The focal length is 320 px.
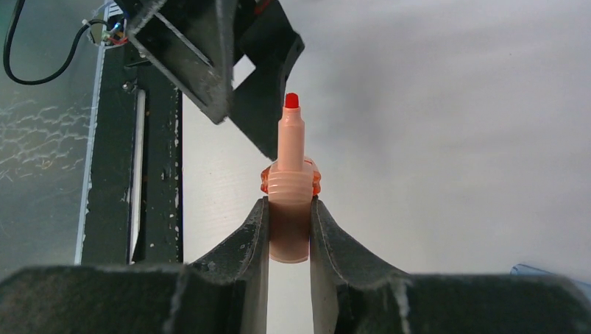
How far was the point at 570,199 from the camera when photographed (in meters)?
0.30

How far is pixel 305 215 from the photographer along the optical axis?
0.431ft

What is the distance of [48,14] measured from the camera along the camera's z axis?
1.735 ft

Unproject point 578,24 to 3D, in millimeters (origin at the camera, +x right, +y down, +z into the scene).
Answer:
(331, -167, 371)

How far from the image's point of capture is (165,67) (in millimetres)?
199

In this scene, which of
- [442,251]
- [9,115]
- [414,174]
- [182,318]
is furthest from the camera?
[9,115]

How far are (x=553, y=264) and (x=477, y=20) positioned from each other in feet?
0.96

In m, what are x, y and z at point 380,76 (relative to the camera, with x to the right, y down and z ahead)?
(0.103, -0.111, 0.388)

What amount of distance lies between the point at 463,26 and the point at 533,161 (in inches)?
7.35

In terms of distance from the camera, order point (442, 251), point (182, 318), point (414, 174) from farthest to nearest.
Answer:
point (414, 174) → point (442, 251) → point (182, 318)

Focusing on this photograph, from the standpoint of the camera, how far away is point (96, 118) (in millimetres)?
432

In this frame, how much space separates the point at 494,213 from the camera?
312mm

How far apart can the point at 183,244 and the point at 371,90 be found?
283 mm

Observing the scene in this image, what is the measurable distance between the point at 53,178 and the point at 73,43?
0.22m

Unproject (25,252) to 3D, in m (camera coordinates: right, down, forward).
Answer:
(-0.326, 0.103, 0.377)

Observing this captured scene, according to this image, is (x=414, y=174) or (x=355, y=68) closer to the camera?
(x=414, y=174)

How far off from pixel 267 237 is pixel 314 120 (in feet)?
0.97

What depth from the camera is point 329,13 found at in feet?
1.43

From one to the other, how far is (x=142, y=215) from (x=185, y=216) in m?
0.06

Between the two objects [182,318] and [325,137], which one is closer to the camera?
[182,318]

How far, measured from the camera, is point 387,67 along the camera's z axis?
0.39 metres

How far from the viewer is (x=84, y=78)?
463mm

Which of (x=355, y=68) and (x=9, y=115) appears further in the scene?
(x=9, y=115)
